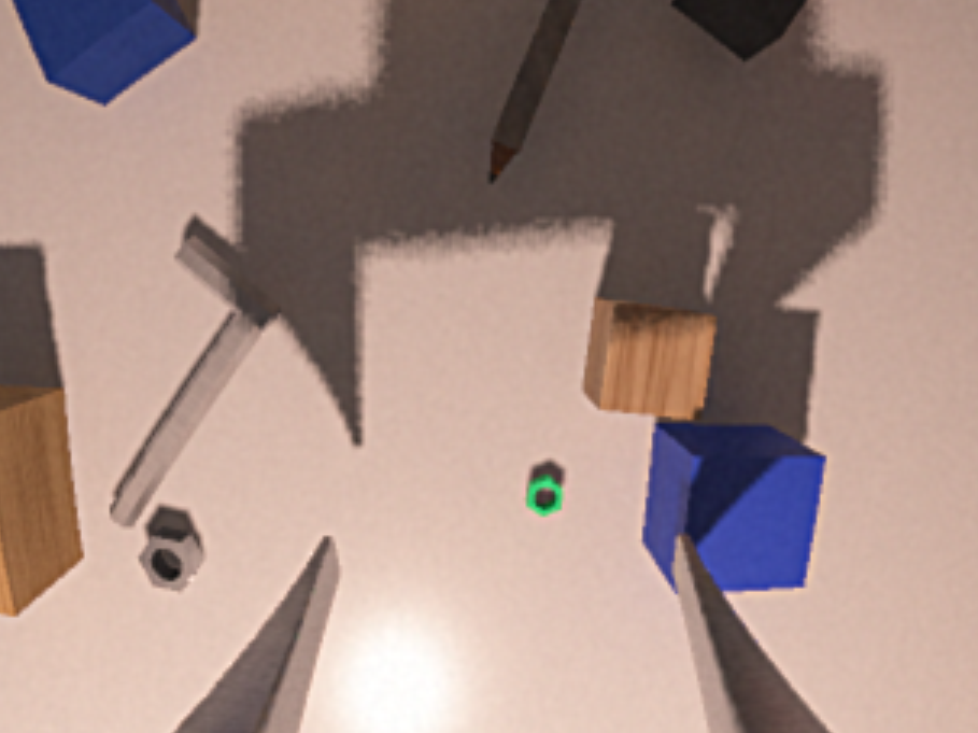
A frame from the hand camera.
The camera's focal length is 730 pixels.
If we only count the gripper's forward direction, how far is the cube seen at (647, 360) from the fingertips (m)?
About 0.025 meters
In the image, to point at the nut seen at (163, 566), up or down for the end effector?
Down
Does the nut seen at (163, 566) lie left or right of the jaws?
Left
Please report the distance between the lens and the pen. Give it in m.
About 0.178 meters
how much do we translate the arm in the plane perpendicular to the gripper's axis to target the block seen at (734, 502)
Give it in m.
0.055 meters to the right, then 0.010 meters up
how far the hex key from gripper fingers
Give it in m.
About 0.091 meters
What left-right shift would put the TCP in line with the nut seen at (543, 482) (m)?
0.010 meters to the right
